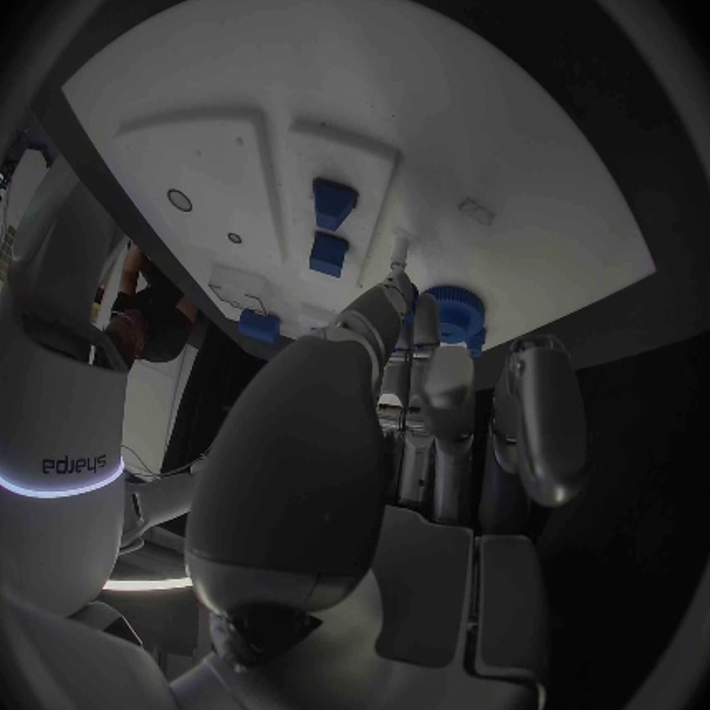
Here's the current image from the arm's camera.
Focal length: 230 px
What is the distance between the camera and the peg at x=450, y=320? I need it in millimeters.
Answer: 169
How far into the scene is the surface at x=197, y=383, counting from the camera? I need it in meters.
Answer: 1.519
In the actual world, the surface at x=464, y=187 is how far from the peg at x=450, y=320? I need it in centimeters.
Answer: 8.9
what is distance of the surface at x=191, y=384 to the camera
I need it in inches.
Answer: 58.6
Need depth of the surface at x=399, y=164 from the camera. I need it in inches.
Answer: 3.8
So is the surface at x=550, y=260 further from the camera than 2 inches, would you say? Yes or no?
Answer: yes
